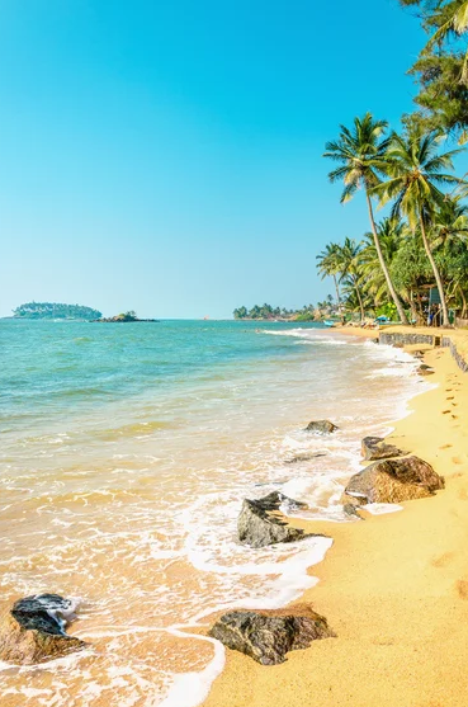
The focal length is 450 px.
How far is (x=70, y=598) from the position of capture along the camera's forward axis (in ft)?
12.3

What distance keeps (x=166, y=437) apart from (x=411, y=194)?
91.4 feet

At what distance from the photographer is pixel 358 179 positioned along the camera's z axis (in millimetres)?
37292

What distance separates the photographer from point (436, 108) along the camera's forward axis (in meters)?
18.4

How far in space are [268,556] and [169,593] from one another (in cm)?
102

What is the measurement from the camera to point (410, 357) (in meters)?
23.6

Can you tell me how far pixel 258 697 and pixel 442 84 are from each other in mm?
21069

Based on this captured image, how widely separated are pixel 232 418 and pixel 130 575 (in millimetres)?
6806

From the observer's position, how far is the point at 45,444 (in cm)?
888

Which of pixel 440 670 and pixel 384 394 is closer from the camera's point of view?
pixel 440 670

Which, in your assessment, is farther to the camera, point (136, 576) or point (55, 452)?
point (55, 452)

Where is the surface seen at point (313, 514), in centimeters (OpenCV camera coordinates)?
(91, 184, 514)

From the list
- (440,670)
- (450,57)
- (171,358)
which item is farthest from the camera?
(171,358)

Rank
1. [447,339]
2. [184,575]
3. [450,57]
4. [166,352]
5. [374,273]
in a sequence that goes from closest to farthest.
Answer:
[184,575] < [450,57] < [447,339] < [166,352] < [374,273]

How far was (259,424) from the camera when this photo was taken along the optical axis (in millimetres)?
9993

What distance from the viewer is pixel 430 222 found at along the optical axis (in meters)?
32.9

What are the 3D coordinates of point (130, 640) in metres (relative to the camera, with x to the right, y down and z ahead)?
(-0.74, 2.05, 3.18)

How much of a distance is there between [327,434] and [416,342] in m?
24.0

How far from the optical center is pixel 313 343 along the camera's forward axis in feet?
145

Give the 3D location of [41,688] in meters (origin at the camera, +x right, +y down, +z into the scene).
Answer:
(-1.19, 2.07, 2.75)

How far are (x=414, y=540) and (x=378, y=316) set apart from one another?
203 feet

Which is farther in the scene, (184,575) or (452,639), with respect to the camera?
(184,575)

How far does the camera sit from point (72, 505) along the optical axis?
19.1ft
